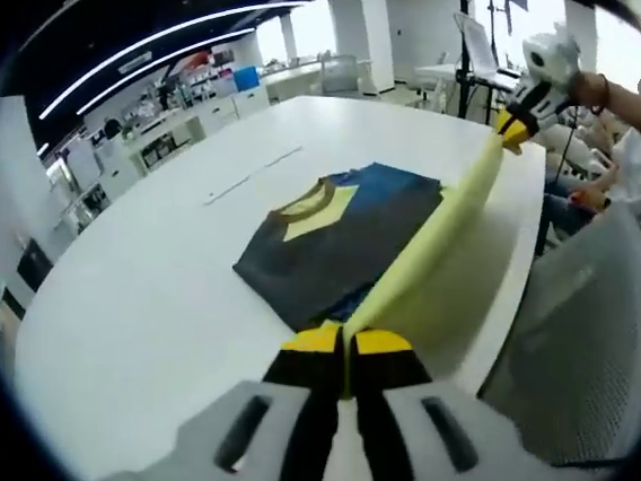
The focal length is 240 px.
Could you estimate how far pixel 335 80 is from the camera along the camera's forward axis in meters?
2.40

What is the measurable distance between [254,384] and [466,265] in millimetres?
291

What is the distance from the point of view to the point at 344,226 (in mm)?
358

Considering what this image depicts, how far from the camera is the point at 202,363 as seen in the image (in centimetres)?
24.6

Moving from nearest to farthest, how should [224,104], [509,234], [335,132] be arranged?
1. [509,234]
2. [335,132]
3. [224,104]

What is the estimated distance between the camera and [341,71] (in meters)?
2.32

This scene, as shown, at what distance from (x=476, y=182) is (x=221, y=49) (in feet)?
22.71

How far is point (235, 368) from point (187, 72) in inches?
259.71

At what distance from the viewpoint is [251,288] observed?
1.038 ft

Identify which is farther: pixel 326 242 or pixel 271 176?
pixel 271 176

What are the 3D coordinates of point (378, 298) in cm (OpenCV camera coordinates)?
(3.1, 3.2, 12.3)

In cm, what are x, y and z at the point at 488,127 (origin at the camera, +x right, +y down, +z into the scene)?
(52.5, -35.7, 55.1)

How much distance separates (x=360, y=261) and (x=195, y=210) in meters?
0.41

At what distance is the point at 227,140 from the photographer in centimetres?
83.0

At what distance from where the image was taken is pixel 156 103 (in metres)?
3.79

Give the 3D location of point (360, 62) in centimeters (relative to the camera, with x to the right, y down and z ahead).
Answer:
(53.4, -263.9, 278.5)

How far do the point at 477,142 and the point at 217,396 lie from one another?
2.426 ft

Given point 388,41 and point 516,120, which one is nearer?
point 516,120

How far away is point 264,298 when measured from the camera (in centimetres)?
29.4

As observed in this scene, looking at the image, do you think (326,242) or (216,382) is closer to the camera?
(216,382)

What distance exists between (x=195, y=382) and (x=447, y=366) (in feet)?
0.95

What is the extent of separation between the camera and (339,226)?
0.36 m

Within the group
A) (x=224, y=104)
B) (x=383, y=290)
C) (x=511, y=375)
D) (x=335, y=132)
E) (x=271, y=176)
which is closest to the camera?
(x=383, y=290)
